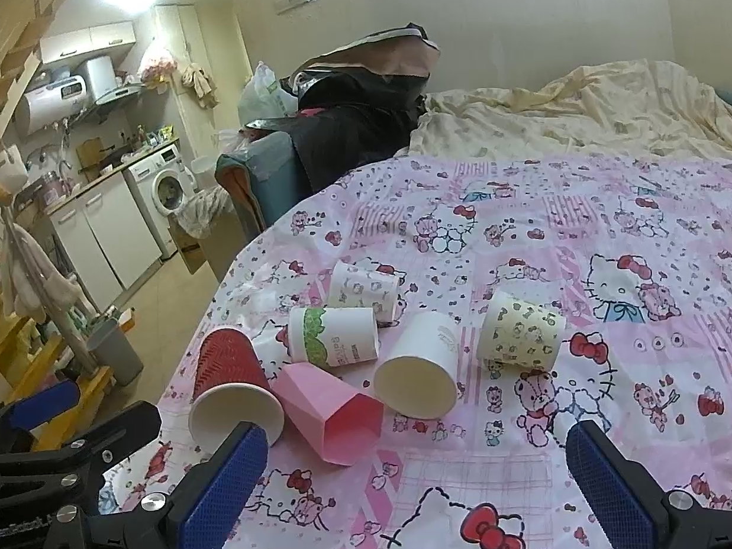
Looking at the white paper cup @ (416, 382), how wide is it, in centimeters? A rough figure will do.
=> Width-wise, the white paper cup @ (416, 382) comes in at 6 centimeters.
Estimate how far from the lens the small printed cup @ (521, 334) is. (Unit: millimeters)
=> Measured from the camera, the small printed cup @ (521, 334) is 309 millimeters away.
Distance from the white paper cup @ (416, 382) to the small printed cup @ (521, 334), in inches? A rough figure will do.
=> The estimated distance from the white paper cup @ (416, 382) to the small printed cup @ (521, 334) is 4 inches.
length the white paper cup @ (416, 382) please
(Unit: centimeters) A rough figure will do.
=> The length of the white paper cup @ (416, 382) is about 9 centimeters.
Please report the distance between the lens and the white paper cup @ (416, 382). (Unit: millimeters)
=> The camera sees the white paper cup @ (416, 382) at a depth of 293 millimeters.
